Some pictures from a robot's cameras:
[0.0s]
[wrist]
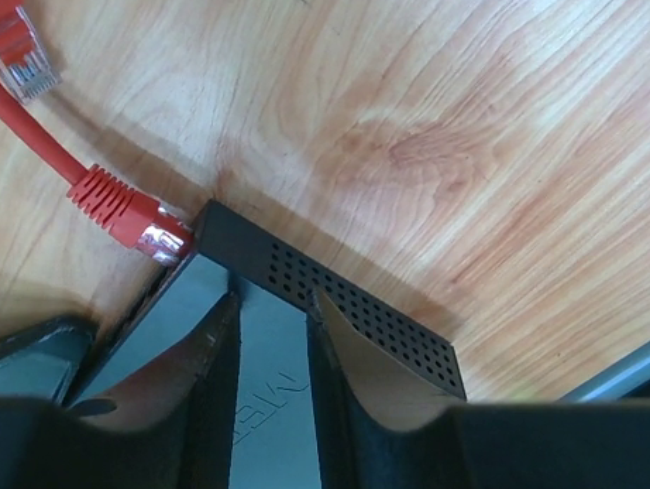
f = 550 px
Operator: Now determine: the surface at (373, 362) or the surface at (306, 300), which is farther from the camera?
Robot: The surface at (306, 300)
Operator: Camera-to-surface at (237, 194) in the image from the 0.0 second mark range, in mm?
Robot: About 157 millimetres
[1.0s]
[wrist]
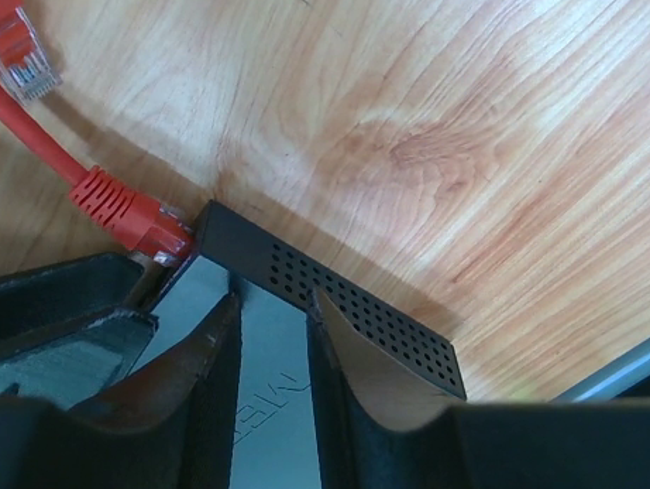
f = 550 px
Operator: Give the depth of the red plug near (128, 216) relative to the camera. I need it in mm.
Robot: About 140 millimetres
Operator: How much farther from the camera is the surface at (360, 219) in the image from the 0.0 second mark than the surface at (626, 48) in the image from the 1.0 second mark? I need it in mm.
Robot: 29 millimetres
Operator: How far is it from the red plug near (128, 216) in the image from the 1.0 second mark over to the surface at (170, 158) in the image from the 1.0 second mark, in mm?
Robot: About 21 millimetres
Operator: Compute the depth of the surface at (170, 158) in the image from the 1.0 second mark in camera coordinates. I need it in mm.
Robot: About 149 millimetres
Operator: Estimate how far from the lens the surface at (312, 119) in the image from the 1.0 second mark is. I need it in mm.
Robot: About 143 millimetres
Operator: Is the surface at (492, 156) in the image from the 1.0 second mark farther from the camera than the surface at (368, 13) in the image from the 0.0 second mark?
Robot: Yes
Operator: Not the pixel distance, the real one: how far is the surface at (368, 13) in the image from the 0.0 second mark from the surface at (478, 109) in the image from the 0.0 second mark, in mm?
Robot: About 38 millimetres
